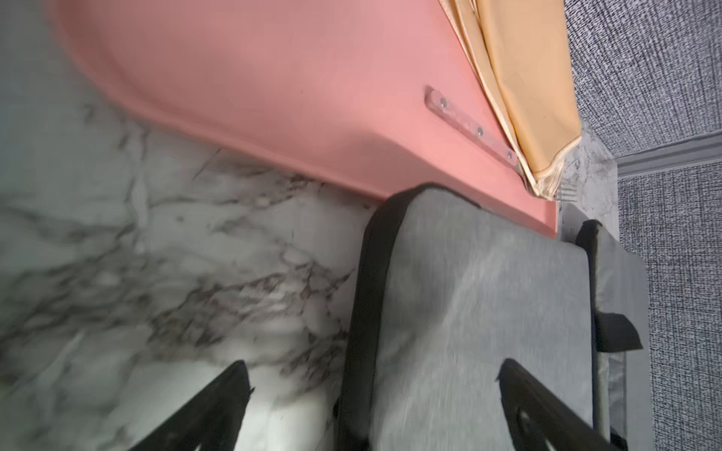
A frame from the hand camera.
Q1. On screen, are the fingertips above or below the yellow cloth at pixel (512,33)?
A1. The fingertips appear below the yellow cloth at pixel (512,33) in the camera image.

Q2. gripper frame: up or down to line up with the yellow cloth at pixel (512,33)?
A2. It's up in the gripper's frame.

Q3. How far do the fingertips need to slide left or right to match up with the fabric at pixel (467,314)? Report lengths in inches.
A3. From here, 2.1 in right.

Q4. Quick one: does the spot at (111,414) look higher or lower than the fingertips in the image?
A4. In the image, the spot at (111,414) appears lower than the fingertips.

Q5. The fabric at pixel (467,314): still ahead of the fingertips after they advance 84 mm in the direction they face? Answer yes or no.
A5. No.

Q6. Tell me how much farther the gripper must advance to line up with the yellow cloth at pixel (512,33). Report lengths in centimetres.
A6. Roughly 21.2 cm ahead of the tips.

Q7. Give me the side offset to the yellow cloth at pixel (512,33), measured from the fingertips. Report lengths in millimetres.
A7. That's 132 mm right.

